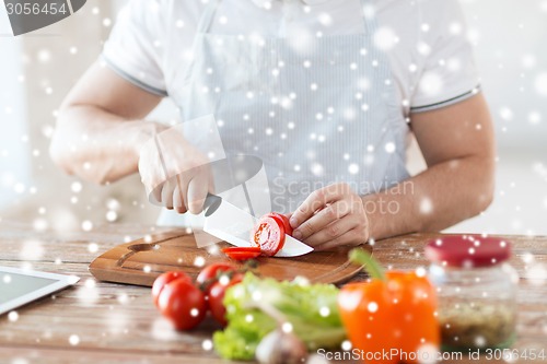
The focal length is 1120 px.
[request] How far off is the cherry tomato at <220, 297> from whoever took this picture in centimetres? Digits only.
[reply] 133
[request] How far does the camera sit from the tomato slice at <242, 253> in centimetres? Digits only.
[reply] 162
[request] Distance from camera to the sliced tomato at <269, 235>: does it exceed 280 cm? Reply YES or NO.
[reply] NO
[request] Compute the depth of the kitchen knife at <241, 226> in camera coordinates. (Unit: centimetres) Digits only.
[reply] 172
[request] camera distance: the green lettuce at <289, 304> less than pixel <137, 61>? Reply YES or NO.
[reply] YES
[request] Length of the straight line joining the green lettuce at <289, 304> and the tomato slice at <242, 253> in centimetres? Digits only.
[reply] 39
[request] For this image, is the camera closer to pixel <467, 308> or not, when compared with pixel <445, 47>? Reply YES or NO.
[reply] YES
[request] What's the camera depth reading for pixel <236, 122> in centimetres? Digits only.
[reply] 206
